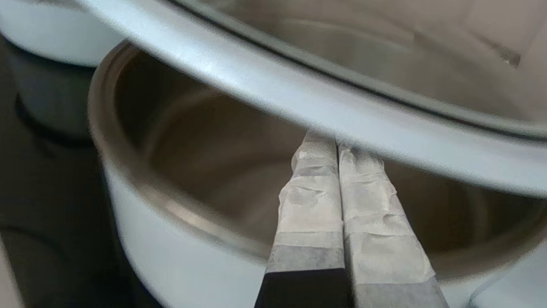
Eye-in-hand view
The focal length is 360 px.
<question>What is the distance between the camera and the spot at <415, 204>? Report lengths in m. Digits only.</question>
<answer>0.293</answer>
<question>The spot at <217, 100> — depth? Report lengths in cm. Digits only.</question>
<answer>36.3</answer>
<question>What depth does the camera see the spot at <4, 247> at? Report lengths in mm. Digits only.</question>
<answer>249</answer>
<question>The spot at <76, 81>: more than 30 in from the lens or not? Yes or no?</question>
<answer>no</answer>
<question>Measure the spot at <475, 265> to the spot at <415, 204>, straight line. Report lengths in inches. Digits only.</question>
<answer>5.7</answer>
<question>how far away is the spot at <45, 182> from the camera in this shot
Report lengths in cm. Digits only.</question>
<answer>29.7</answer>
